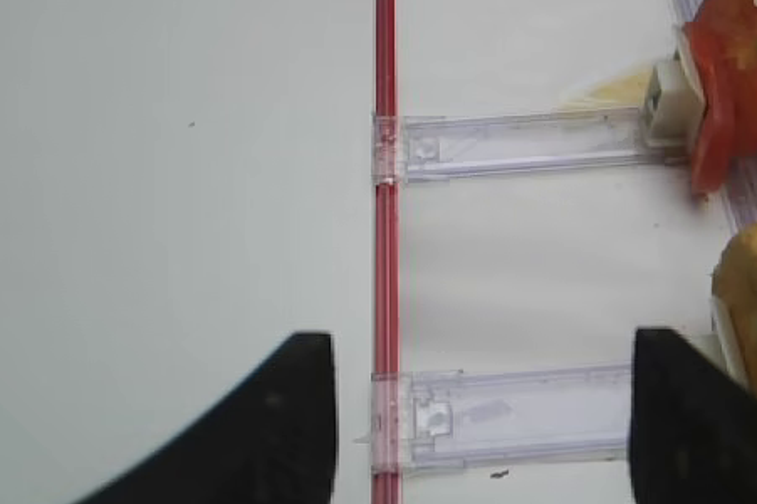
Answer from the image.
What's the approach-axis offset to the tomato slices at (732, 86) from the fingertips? 253 millimeters
